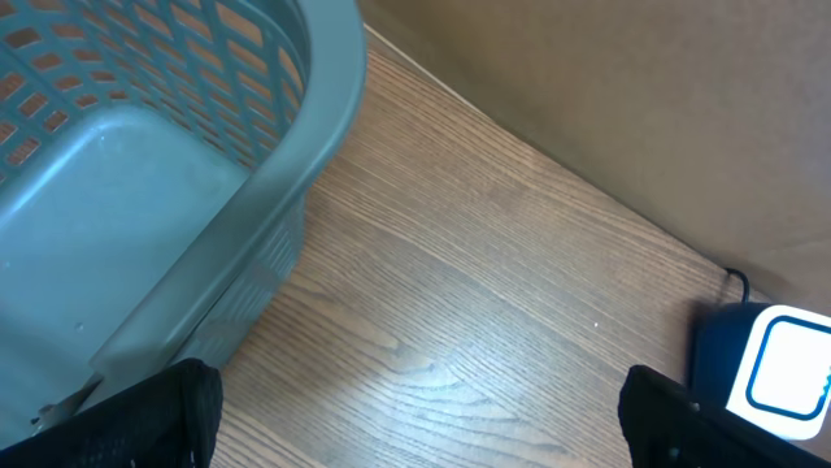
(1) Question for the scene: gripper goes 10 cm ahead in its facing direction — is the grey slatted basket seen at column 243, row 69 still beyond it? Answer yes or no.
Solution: yes
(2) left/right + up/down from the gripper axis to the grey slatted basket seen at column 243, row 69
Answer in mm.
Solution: 98 mm to the left / 52 mm up
